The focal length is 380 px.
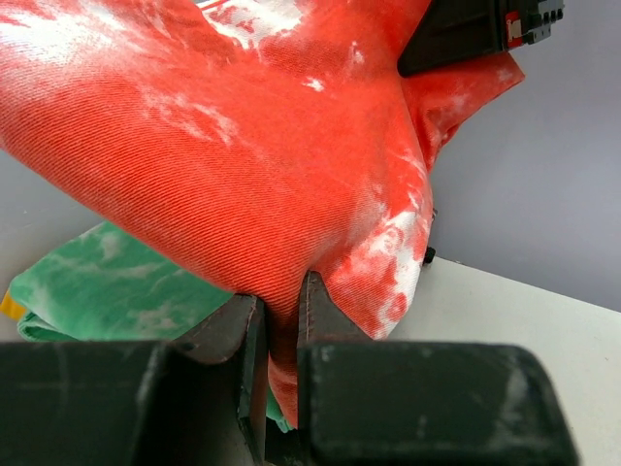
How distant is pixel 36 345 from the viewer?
35mm

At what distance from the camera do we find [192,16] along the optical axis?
187mm

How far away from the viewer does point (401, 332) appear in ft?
1.14

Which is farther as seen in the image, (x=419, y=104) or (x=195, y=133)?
(x=419, y=104)

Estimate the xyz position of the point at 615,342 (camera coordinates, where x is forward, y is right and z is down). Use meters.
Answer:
(0.343, 0.285, 0.096)

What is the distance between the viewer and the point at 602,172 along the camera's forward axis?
36.9cm

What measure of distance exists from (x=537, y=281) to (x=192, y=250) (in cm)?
44.8

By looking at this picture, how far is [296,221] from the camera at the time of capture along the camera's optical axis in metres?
0.13

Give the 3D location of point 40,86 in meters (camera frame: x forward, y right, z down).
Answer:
(0.117, -0.081, -0.046)

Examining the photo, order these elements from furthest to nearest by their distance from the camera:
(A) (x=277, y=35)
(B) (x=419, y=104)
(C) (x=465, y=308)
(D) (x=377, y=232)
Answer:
(C) (x=465, y=308)
(B) (x=419, y=104)
(A) (x=277, y=35)
(D) (x=377, y=232)

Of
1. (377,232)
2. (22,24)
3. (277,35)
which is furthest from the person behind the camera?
(277,35)

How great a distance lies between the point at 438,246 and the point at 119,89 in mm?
432

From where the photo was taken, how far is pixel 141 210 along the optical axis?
0.12 meters

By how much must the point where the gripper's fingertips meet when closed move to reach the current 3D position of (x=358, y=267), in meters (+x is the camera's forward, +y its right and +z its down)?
(0.009, 0.028, -0.004)

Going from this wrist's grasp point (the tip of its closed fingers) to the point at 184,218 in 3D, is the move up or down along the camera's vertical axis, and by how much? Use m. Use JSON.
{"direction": "up", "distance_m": 0.022}

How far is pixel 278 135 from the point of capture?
161mm

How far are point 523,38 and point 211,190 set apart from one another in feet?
0.73

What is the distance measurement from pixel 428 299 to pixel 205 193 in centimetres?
31.9

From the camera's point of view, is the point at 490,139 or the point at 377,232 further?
the point at 490,139

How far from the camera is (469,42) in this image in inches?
9.95

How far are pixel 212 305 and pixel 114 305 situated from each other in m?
0.06

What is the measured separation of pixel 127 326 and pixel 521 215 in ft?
1.34

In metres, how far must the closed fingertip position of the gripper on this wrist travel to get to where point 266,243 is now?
0.03

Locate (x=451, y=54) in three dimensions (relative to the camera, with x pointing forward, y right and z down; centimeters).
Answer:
(26.3, 10.4, -12.7)

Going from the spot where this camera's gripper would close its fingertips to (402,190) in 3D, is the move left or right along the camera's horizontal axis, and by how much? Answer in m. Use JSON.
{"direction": "right", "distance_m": 0.057}

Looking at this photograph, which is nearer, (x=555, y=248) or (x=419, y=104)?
(x=419, y=104)

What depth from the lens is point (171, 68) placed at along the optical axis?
155 mm
